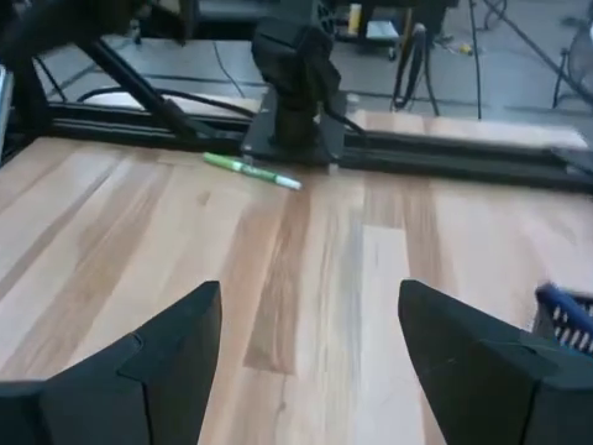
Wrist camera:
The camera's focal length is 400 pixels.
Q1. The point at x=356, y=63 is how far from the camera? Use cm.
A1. 312.8 centimeters

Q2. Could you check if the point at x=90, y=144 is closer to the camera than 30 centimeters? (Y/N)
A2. N

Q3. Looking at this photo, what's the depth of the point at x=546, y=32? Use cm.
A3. 351.3 centimeters

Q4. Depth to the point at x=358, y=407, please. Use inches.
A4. 11.1 inches

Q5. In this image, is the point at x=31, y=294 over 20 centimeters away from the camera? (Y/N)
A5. Y

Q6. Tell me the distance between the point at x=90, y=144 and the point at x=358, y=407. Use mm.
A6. 469 millimeters

